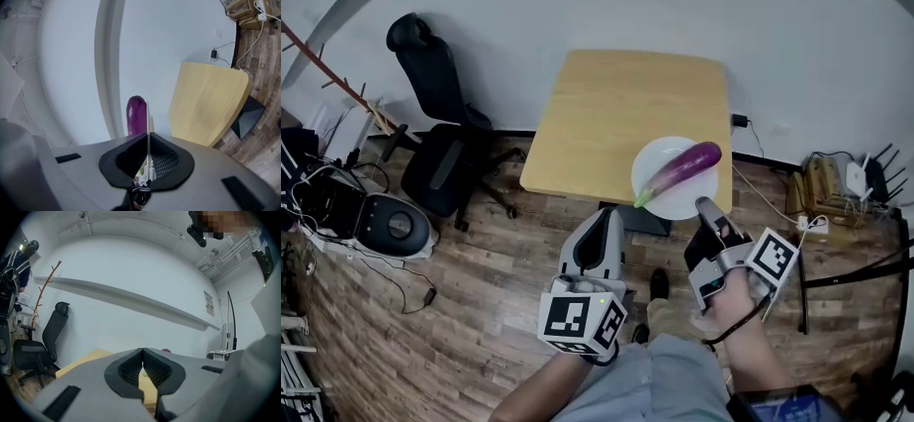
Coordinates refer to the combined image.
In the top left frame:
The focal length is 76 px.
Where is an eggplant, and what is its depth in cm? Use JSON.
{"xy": [136, 115], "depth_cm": 12.9}
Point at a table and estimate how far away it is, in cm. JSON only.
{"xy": [209, 101], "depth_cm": 27.3}
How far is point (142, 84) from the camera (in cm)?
80.3
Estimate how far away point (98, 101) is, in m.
0.738
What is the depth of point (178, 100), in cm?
66.4
